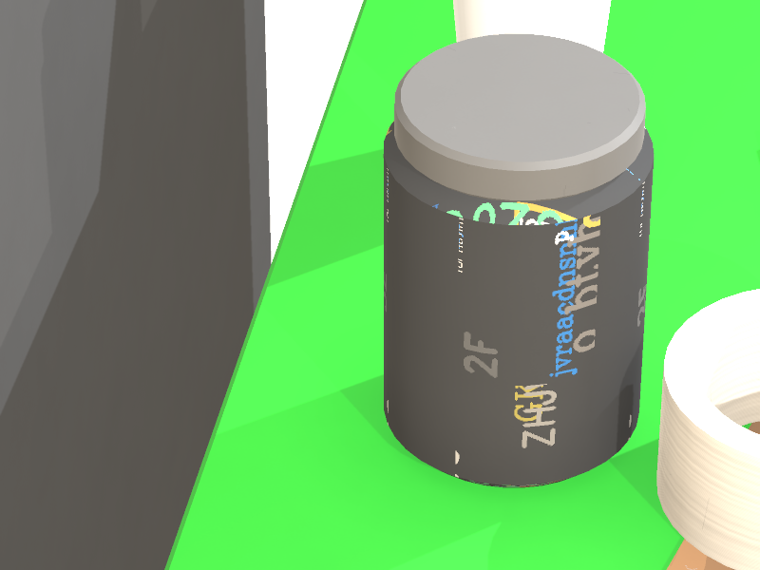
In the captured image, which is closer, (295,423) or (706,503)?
(706,503)

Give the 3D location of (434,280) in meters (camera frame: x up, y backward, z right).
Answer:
(0.001, -1.020, 0.017)

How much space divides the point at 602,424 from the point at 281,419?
0.373 ft

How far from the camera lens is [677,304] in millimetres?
1149

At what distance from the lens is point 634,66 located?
50.35 inches

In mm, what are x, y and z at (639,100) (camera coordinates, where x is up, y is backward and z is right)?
(58, -1017, 82)

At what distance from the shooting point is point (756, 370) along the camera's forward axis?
1.078 metres

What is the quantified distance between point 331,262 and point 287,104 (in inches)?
62.71

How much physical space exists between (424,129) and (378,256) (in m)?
0.175

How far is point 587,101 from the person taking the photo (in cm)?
101.7

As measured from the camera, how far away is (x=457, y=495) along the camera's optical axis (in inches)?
41.82

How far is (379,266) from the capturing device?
1.168m

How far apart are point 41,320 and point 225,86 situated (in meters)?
0.362

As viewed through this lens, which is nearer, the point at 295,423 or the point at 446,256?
the point at 446,256

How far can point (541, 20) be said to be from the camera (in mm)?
1161

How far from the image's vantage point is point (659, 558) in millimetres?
1036

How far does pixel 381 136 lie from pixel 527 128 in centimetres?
23.9

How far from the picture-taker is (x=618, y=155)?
1.001 metres

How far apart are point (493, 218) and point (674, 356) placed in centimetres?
8.7

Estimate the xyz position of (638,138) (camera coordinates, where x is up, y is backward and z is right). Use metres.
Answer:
(0.046, -1.012, 0.081)
